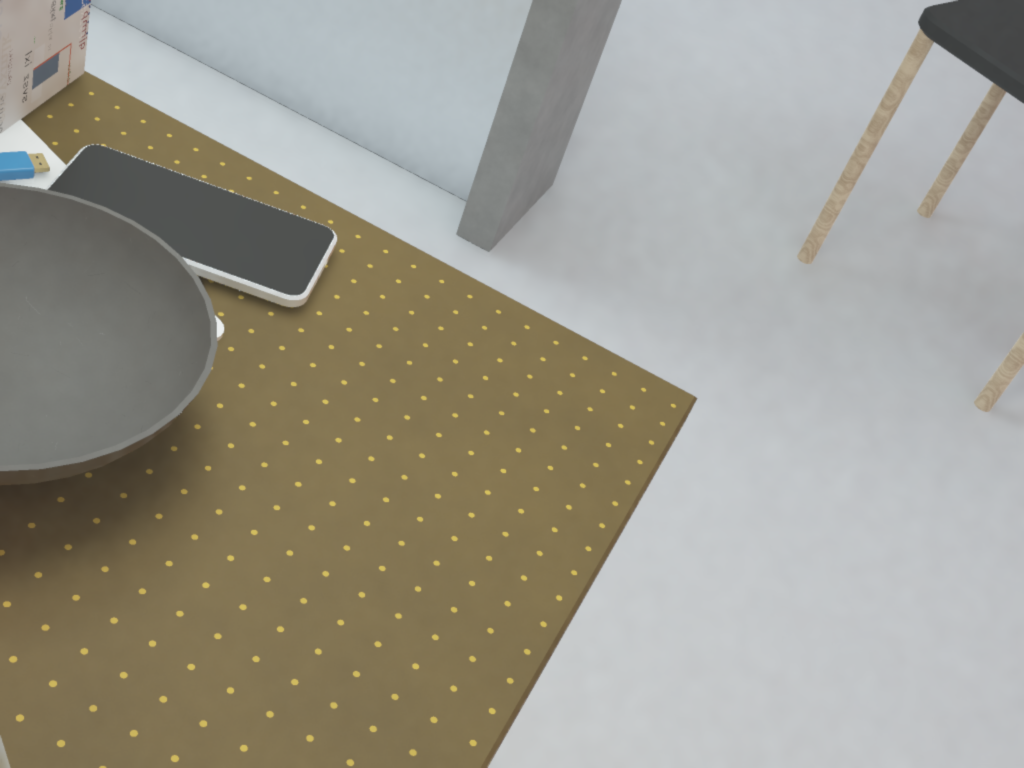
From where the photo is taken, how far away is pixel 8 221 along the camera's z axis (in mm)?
673

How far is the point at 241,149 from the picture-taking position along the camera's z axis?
2.02 metres

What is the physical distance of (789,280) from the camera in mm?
2199

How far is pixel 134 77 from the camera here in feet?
6.82

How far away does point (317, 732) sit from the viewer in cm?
55.5

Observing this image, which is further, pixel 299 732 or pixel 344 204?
pixel 344 204

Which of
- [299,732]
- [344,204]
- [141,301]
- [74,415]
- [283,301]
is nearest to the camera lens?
[299,732]

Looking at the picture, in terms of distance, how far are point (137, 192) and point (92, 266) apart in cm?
9.3

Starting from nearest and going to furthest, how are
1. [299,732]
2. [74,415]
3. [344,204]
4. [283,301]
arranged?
1. [299,732]
2. [74,415]
3. [283,301]
4. [344,204]

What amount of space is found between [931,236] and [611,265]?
0.71 metres

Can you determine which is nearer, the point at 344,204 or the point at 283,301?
the point at 283,301

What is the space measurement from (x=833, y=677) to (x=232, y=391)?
110.3 cm

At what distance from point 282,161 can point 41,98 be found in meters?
1.24

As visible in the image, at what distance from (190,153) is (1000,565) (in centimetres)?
138.1

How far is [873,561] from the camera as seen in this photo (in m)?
1.76

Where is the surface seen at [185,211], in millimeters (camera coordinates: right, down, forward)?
(-184, -97, 759)

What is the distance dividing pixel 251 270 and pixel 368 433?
12.2cm

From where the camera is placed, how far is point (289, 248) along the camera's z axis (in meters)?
0.76

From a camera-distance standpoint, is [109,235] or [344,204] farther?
[344,204]

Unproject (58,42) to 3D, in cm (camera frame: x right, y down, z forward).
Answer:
(-26.7, -20.1, 79.3)

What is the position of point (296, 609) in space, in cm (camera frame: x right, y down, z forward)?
(-9.5, 10.0, 59.6)

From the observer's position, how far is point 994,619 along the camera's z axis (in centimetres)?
174.7

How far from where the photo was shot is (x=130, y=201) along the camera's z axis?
0.75 meters
